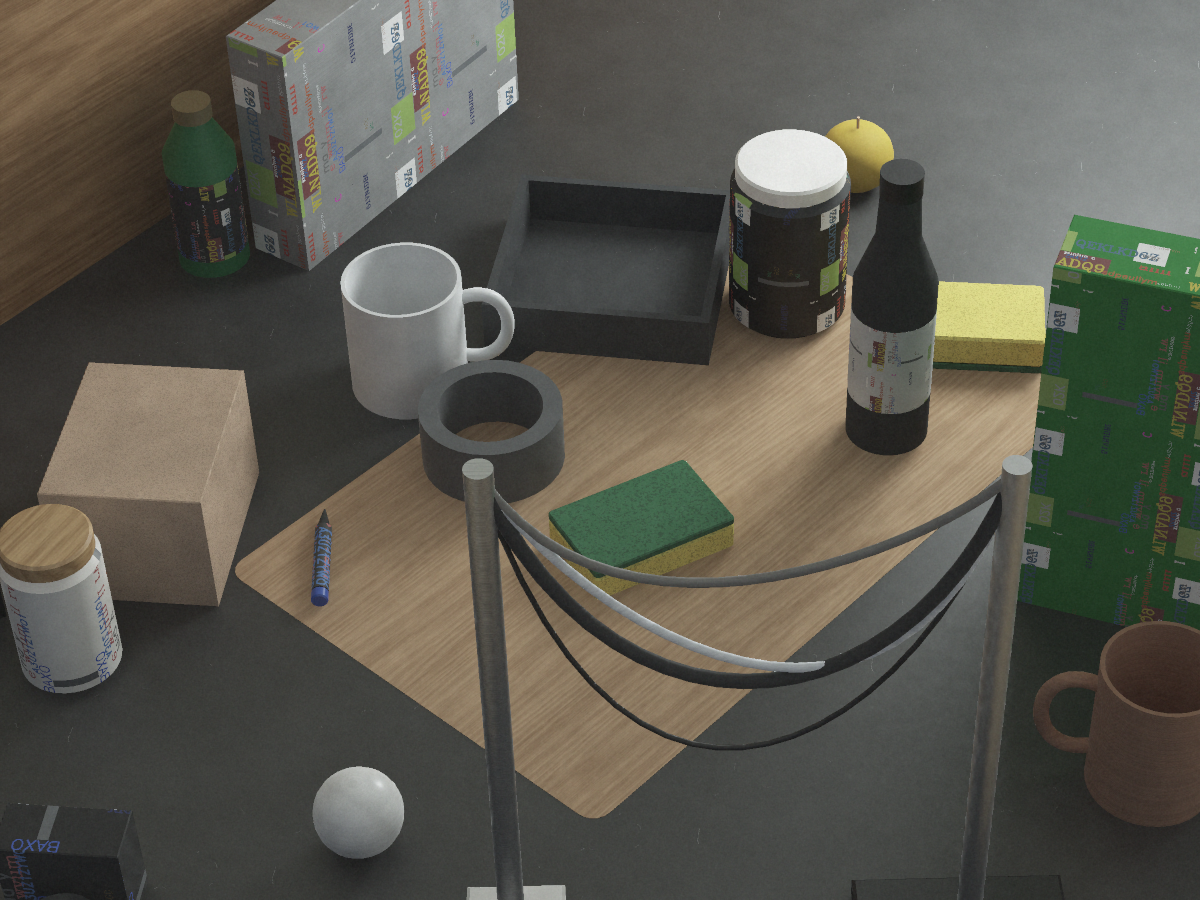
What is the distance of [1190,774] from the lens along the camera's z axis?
1.62 metres

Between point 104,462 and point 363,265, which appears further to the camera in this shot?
point 363,265

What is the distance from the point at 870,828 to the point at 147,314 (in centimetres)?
74.2

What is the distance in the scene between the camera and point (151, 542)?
178.1cm

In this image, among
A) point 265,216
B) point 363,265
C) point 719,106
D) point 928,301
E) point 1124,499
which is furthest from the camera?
point 719,106

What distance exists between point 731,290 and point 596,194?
156 mm

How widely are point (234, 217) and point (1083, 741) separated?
80.0cm

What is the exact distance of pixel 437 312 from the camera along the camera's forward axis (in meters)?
1.90

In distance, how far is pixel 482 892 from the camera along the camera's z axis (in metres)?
1.61

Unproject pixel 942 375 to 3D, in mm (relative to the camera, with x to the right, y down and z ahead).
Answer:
(256, -56, 1978)

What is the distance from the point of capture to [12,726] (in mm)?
1739

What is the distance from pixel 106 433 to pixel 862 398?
532mm

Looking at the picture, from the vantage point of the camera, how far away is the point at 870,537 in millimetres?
1850

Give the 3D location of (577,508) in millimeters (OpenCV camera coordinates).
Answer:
(-16, 41, 1840)

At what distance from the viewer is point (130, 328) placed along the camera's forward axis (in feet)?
6.71

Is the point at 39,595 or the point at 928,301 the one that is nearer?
the point at 39,595

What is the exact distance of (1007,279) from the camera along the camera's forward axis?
2062 mm
